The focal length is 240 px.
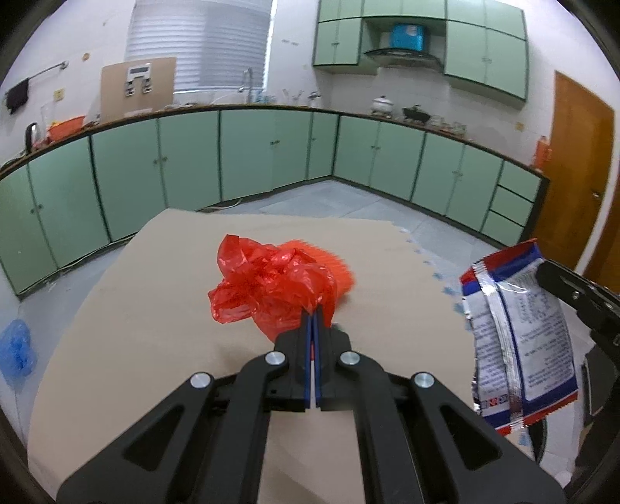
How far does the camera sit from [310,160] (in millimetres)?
2155

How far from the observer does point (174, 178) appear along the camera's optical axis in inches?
49.87

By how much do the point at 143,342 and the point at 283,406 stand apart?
0.236 meters

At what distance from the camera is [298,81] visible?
2.154m

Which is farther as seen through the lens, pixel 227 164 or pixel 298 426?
pixel 227 164

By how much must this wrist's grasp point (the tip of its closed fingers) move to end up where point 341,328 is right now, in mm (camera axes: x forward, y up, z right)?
(133, -50, 33)

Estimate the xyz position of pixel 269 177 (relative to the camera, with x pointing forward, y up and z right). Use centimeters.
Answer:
(186.5, 63.2, -35.7)

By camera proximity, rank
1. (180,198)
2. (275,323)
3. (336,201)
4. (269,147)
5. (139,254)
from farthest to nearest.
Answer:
(336,201)
(269,147)
(180,198)
(139,254)
(275,323)

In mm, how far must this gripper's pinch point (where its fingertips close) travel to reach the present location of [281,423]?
118

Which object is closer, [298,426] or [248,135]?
[298,426]

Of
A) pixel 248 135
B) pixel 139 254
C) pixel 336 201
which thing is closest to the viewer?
pixel 139 254

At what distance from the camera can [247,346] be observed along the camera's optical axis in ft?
0.755

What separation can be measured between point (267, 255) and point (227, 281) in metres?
0.031

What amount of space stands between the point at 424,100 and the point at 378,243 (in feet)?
8.132

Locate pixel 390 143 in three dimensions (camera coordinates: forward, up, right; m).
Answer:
(1.960, 1.030, 0.713)

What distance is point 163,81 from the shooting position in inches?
39.66

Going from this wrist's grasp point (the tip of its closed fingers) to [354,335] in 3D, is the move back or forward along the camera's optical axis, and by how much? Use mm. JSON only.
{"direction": "forward", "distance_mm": 126}

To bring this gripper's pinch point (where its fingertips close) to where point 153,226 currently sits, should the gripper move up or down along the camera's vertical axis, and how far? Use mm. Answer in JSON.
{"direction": "up", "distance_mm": 92}

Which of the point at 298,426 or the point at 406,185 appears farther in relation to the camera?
the point at 406,185

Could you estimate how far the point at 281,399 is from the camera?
0.212ft

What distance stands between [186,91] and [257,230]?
72.25 inches

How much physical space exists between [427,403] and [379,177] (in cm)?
235.0

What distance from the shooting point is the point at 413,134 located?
1.779 m

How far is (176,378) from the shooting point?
18.2 cm

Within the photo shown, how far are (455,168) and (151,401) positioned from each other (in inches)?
86.26

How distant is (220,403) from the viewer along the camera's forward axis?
0.062m

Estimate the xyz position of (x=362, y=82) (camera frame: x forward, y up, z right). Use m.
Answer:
(2.298, 2.085, 0.599)
